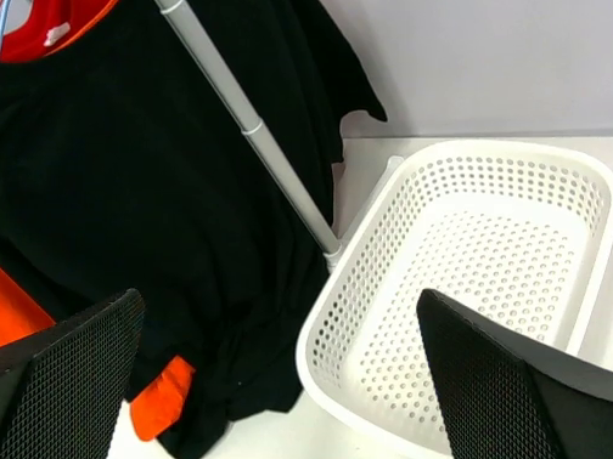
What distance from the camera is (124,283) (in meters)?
0.478

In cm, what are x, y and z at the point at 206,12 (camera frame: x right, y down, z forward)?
(-10.0, -21.7, 47.1)

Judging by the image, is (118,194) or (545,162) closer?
(118,194)

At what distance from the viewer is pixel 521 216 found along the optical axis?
57.1 centimetres

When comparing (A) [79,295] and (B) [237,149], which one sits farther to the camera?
(B) [237,149]

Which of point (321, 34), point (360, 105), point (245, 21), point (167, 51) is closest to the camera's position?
point (167, 51)

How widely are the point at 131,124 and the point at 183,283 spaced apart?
0.595 ft

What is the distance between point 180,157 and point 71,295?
0.175 metres

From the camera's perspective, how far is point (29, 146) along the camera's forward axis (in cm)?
40.4

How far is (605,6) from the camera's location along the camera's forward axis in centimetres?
51.5

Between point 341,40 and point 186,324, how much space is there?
1.329 feet

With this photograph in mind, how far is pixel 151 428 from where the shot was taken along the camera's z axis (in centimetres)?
56.0

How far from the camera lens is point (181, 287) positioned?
0.525 m

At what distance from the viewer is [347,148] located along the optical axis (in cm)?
78.8

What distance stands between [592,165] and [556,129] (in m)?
0.197

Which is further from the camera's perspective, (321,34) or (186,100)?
(321,34)

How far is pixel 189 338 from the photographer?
543mm

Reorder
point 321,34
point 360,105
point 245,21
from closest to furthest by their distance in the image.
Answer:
point 245,21
point 321,34
point 360,105

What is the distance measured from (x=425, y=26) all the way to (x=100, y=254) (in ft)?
1.563

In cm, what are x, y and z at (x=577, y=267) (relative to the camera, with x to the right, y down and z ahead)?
(28.3, 4.0, 50.7)

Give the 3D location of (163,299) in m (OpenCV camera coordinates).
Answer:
(-0.156, 0.076, 0.511)

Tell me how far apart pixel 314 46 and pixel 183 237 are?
11.80 inches

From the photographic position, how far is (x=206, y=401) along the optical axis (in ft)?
1.804
